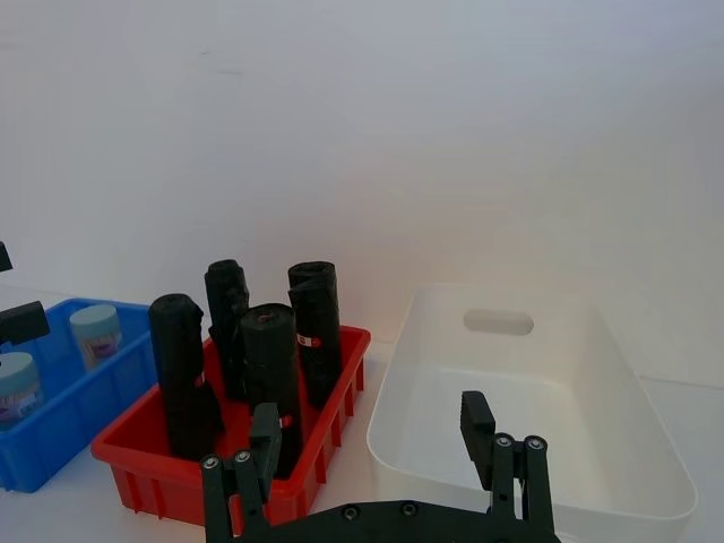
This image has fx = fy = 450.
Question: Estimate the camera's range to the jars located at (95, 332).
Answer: 51.5cm.

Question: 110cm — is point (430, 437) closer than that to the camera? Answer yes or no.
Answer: Yes.

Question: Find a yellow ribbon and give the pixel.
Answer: No yellow ribbon in view.

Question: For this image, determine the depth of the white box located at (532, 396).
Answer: 50.0cm.

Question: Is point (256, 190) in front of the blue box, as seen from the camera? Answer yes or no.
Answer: No.

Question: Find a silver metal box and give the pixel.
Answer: Silver metal box not visible.

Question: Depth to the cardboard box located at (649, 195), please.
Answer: No cardboard box visible.

